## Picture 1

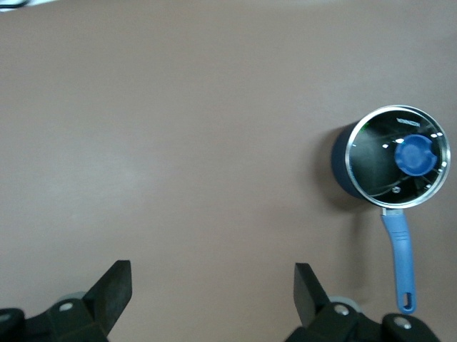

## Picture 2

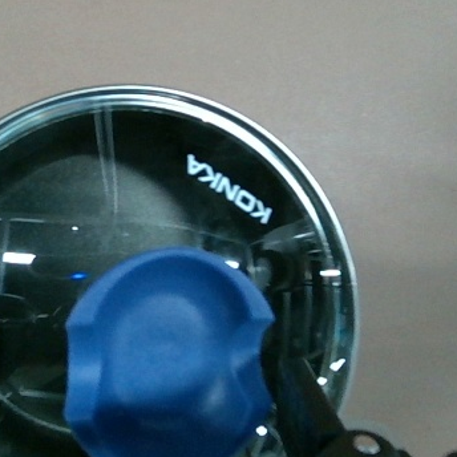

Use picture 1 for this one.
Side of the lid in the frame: right.
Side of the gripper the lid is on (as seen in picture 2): left
